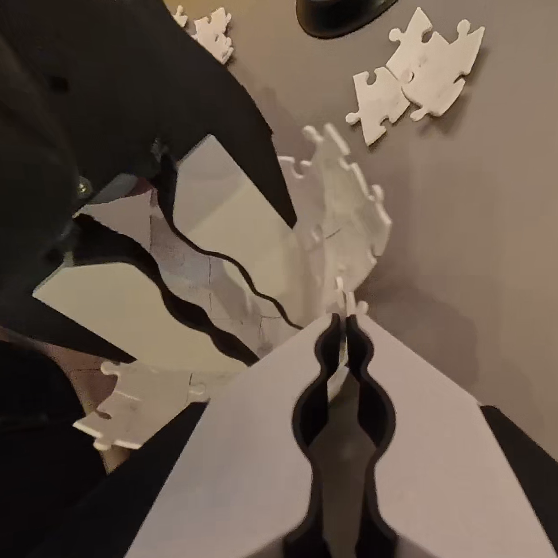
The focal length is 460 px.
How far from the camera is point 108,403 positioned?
7.02 inches

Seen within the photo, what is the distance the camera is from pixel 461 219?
0.18 metres

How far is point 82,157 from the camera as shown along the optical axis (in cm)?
12.8

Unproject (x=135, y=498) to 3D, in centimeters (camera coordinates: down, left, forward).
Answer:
(3.6, 2.3, 7.3)

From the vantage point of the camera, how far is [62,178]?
54 mm

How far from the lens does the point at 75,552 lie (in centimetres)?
6.4

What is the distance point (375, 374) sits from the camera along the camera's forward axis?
10.0 centimetres

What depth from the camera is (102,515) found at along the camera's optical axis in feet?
0.23

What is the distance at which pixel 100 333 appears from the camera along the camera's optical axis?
0.512 ft

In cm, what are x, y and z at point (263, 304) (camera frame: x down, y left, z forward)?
(1.5, 0.6, 22.1)

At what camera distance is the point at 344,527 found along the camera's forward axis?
16.0 cm
